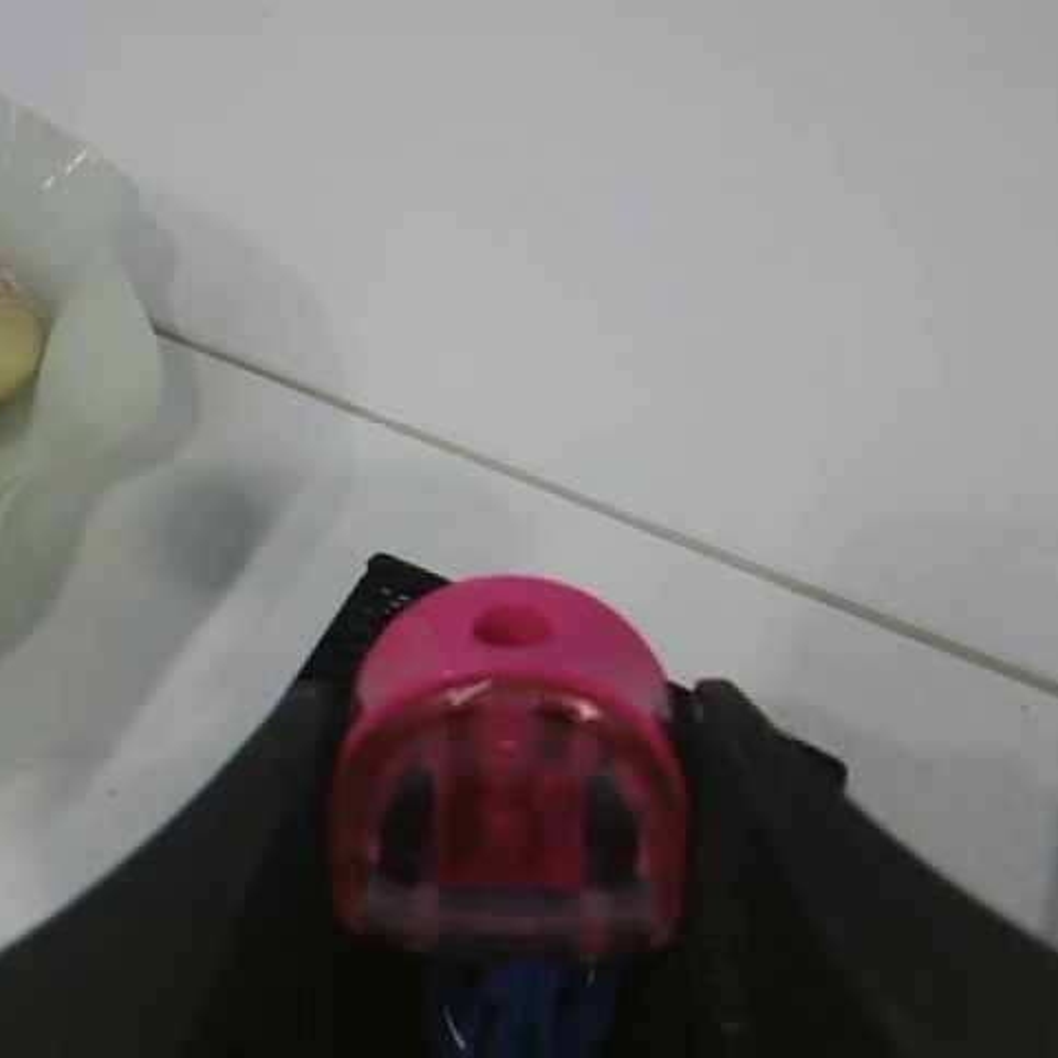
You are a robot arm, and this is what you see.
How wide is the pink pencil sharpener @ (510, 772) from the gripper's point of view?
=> It measures about 3.2 cm.
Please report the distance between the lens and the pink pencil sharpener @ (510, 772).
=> The pink pencil sharpener @ (510, 772) sits about 9.8 cm away.
